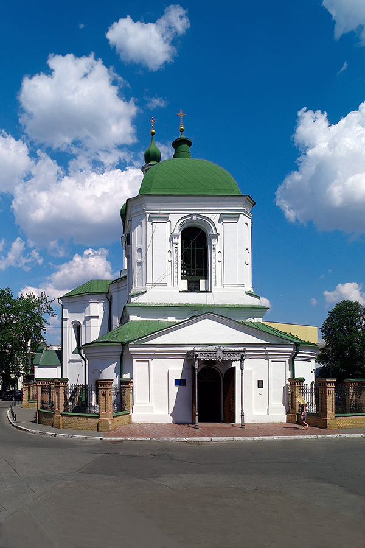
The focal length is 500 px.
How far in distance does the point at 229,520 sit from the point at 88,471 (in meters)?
4.38

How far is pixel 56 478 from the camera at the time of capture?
9500 millimetres

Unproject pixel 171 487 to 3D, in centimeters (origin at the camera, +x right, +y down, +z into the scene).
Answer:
(-20, 377, 875)

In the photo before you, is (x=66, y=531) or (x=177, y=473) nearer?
(x=66, y=531)

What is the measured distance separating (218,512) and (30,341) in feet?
142

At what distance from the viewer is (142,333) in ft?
69.9

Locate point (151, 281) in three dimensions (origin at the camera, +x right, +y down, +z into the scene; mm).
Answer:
(-1507, 343, 24297)

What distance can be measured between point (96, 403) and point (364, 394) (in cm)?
1052

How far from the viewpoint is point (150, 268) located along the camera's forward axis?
80.2 ft

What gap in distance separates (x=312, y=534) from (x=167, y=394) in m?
13.5

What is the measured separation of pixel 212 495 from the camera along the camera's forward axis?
811 cm

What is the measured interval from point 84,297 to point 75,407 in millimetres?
16084

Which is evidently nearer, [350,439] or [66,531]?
[66,531]

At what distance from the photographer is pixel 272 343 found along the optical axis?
20109 mm

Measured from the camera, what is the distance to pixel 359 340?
44.7 m

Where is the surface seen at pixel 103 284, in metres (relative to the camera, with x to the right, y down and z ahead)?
(-5.91, 0.79, 36.84)

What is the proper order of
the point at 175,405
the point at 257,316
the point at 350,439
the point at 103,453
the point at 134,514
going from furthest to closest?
the point at 257,316
the point at 175,405
the point at 350,439
the point at 103,453
the point at 134,514

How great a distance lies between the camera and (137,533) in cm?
625

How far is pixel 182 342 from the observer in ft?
65.7

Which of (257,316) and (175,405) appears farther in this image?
(257,316)

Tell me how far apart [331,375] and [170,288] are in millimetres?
27728

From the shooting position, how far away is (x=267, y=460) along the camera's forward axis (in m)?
11.7

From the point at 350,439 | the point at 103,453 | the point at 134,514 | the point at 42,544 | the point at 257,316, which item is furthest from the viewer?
the point at 257,316
